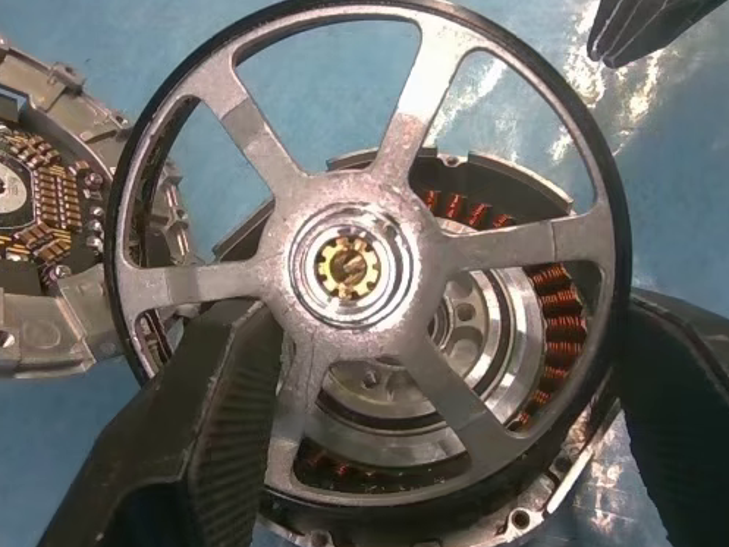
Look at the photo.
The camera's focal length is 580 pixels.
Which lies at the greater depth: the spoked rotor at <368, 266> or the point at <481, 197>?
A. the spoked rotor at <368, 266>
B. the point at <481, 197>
B
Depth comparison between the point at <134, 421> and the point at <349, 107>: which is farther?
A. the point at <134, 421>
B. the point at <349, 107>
B
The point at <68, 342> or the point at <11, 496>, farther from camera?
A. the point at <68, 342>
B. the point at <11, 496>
B
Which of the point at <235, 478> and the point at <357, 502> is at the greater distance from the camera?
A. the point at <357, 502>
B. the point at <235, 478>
A
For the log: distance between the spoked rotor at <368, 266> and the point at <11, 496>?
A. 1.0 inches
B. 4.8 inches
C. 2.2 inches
B
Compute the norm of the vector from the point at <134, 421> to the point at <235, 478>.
0.6 inches.
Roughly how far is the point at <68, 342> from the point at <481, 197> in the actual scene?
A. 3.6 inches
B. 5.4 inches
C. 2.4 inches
A
